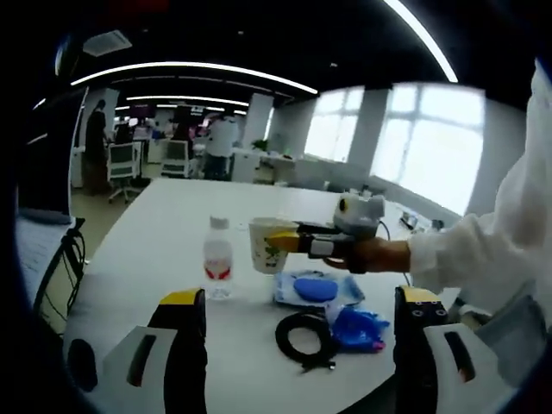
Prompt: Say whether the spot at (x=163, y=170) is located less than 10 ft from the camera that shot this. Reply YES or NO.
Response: YES

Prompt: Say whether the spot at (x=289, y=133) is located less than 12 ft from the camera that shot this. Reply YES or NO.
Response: NO

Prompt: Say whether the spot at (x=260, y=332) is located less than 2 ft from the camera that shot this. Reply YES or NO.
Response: YES

